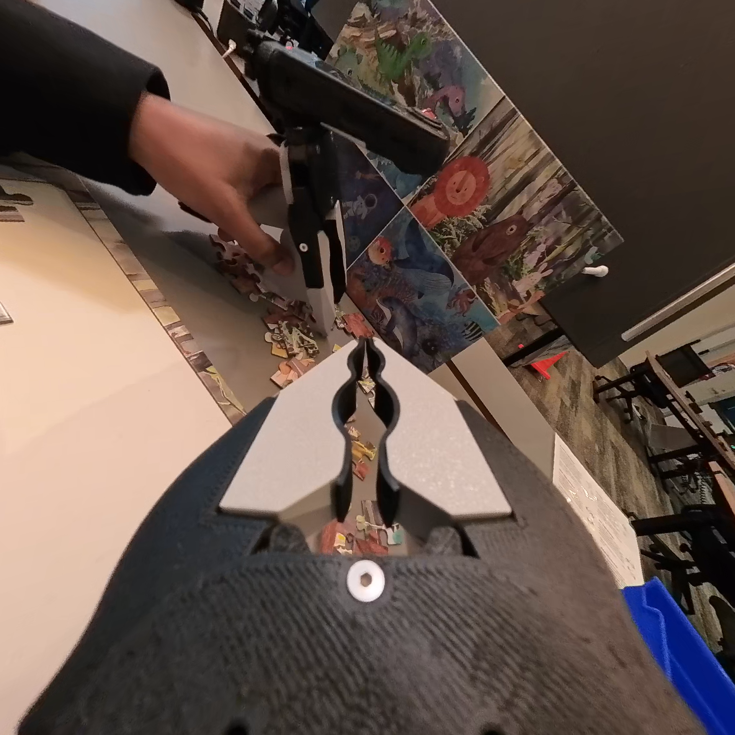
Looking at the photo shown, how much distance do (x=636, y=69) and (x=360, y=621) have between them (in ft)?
1.39

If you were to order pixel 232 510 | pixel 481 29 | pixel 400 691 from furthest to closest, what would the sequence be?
pixel 481 29
pixel 232 510
pixel 400 691

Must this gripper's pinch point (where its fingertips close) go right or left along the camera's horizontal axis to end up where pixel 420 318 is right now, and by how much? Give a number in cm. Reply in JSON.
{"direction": "right", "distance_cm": 5.7}

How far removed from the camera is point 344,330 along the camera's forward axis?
0.33m

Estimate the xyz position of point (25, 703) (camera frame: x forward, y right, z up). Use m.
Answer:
(0.110, -0.122, -0.120)

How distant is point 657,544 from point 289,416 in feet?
10.41

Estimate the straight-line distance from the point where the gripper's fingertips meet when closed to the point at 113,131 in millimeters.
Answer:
198

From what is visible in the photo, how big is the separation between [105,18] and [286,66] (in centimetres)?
36.4

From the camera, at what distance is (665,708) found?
1.61 inches

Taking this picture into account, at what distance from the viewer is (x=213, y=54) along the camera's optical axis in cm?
45.5

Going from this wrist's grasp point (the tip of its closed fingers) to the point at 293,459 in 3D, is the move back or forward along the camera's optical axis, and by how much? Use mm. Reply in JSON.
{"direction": "back", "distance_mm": 78}

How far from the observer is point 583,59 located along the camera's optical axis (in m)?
0.27

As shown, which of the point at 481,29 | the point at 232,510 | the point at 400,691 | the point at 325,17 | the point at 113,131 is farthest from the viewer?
the point at 325,17

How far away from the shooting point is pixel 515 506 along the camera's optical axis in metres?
0.07

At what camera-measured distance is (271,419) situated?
0.09 metres

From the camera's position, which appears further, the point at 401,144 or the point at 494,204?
the point at 494,204

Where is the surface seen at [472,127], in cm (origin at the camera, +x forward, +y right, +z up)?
(26.2, 8.9, 20.3)

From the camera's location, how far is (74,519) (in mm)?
140

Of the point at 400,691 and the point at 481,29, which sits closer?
the point at 400,691

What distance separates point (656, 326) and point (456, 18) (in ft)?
1.13

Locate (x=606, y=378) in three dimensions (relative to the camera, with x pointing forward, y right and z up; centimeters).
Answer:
(419.2, 324.4, -14.3)

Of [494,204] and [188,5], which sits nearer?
[494,204]

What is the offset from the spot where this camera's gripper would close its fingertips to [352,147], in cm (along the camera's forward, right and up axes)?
(15.5, -1.5, 20.5)

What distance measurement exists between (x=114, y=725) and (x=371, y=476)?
224 mm

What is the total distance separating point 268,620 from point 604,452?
365.8cm

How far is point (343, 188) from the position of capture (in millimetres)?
324

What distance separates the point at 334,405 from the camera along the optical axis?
0.09 metres
